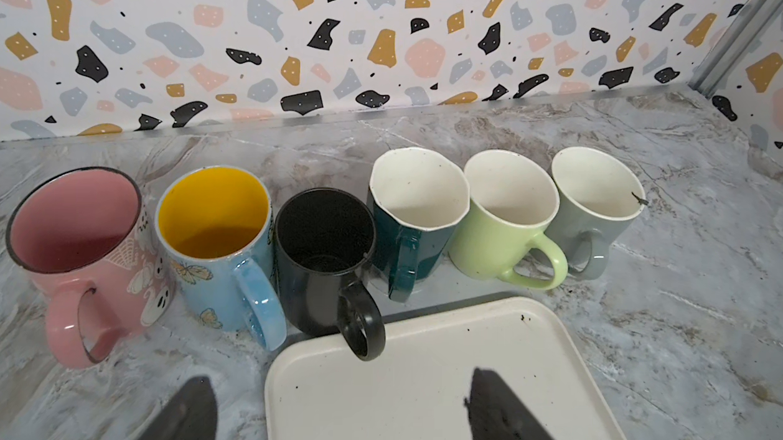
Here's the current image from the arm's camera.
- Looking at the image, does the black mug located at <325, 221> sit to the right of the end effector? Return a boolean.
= False
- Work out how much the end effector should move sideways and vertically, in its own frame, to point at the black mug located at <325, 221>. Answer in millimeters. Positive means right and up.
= [-14, -125]
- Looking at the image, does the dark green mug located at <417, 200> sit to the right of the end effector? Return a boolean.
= True
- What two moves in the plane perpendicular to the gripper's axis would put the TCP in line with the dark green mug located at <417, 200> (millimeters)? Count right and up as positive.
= [70, -116]
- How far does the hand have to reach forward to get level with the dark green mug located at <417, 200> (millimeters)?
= 270
